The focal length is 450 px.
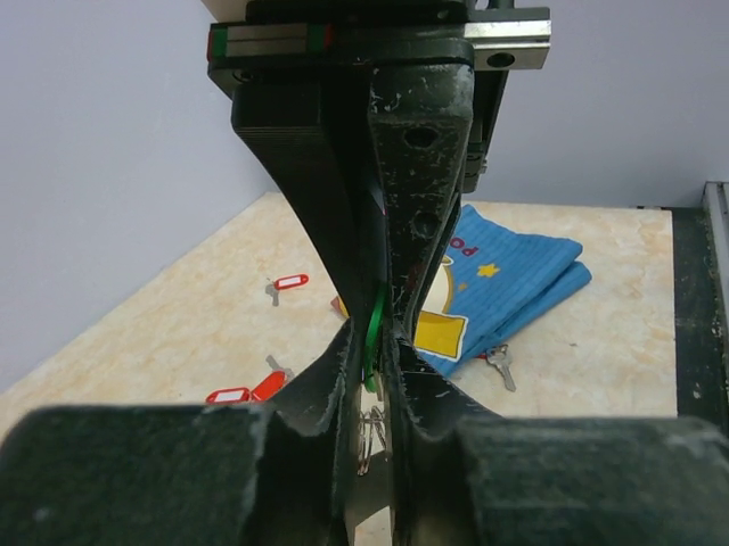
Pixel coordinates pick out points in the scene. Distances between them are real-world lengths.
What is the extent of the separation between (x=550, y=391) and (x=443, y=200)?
13.38 inches

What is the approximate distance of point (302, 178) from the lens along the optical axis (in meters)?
0.11

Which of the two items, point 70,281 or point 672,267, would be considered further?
point 70,281

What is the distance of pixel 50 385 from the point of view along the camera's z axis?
0.54 meters

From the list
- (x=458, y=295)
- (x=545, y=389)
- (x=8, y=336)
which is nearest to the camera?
(x=545, y=389)

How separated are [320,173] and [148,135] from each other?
68.0 centimetres

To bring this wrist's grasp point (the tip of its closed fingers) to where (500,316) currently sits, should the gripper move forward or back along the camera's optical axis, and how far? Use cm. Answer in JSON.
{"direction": "forward", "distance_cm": 29.4}

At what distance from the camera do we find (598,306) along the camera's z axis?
47.1 centimetres

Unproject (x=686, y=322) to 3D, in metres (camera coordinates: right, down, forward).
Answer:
(0.322, 0.050, 0.449)

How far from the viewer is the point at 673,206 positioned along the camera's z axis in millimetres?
651

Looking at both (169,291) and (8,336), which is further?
(169,291)

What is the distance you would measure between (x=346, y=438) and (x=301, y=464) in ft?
0.19

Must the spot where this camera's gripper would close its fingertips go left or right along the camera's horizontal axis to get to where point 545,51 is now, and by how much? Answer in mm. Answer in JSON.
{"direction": "right", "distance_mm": 36}

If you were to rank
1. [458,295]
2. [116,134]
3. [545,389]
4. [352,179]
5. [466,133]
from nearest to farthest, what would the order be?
[466,133] < [352,179] < [545,389] < [458,295] < [116,134]

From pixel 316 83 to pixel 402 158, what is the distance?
0.03 metres

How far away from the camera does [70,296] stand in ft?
2.00

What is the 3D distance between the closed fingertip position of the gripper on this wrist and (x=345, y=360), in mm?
42

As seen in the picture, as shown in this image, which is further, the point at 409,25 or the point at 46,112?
the point at 46,112

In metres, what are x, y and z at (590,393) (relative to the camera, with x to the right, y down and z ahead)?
(0.193, 0.105, 0.387)

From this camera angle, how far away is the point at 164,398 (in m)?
0.48

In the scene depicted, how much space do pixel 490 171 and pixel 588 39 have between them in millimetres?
232

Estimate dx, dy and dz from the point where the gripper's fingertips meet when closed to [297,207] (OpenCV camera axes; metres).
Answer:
(-0.021, -0.038, -0.025)

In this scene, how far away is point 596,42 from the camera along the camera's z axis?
0.58 meters

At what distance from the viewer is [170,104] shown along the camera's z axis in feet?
2.30

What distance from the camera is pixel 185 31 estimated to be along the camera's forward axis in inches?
27.72

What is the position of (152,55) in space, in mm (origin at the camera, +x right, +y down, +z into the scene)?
(-328, -329, 662)
